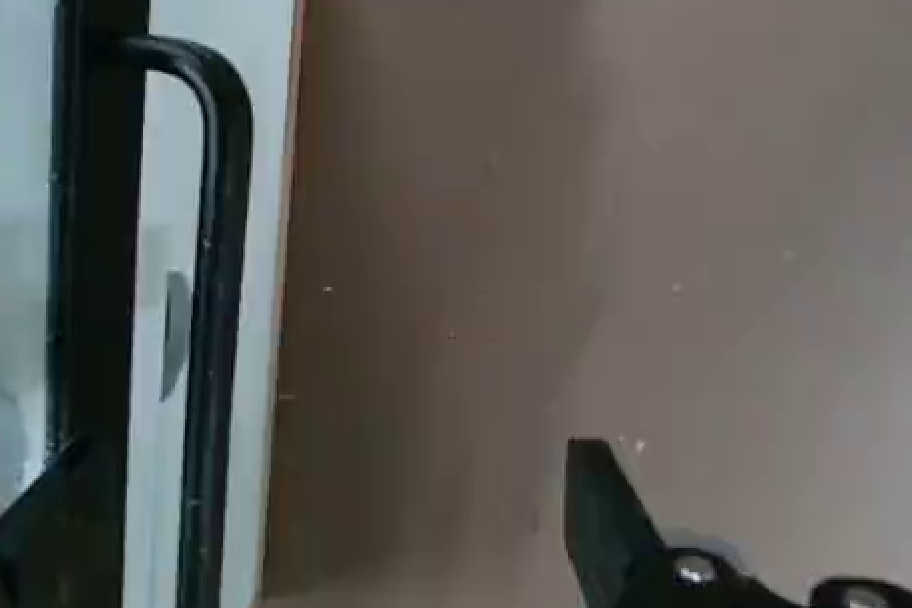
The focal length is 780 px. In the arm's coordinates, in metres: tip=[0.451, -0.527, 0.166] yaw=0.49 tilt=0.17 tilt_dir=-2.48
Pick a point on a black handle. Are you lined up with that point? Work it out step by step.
Black handle: at (221, 308)
Where the gripper would land: (440, 263)
Offset right in the picture ≈ -0.026 m
Offset up in the picture ≈ 0.028 m, ignoring height (the point only appears below the landing spot because of the viewpoint)
Picture right, in the arm's axes = (cos(yaw), sin(yaw)) = (cos(0.49), sin(0.49)) = (0.882, 0.471)
Picture up, in the arm's axes = (-sin(yaw), cos(yaw)) = (-0.471, 0.882)
Move = offset right * picture right + offset up * picture up = -0.026 * (0.882, 0.471) + 0.028 * (-0.471, 0.882) = (-0.036, 0.012) m
New position = tip + move = (0.451, -0.527) + (-0.036, 0.012) = (0.415, -0.515) m
Distance to move = sqrt((-0.036)^2 + 0.012^2) = 0.038 m
Lined up (within 0.02 m)? 0.038 >= 0.02, so no
